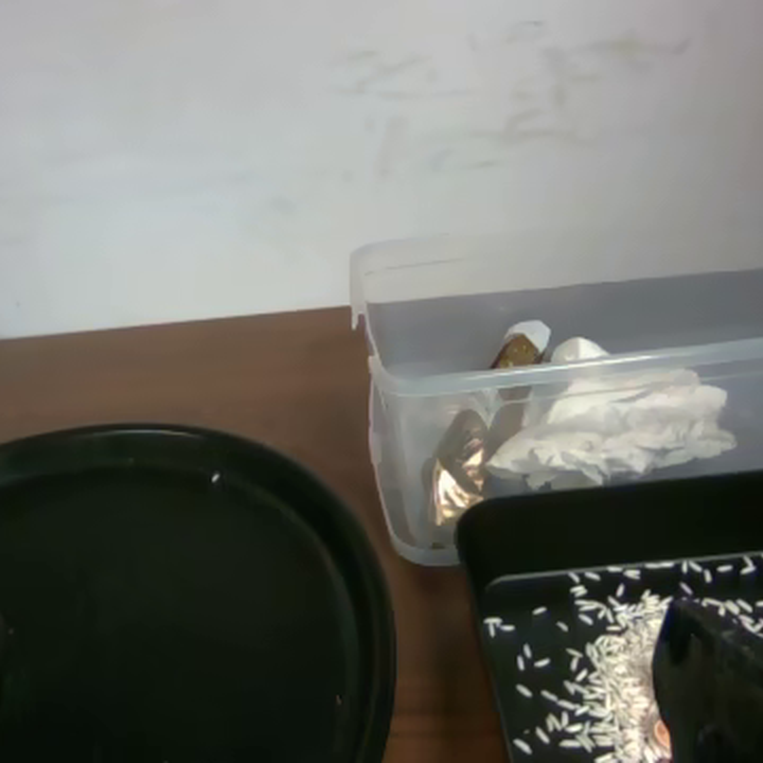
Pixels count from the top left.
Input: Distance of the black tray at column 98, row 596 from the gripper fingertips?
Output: 0.283 meters.
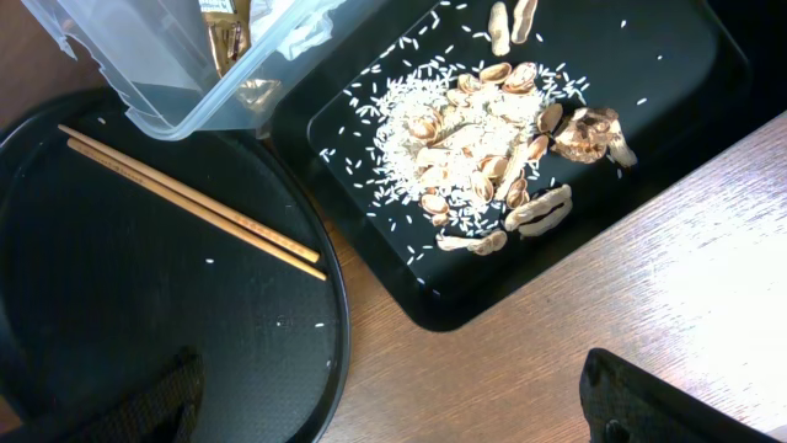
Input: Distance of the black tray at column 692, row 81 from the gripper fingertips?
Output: 0.271 meters.
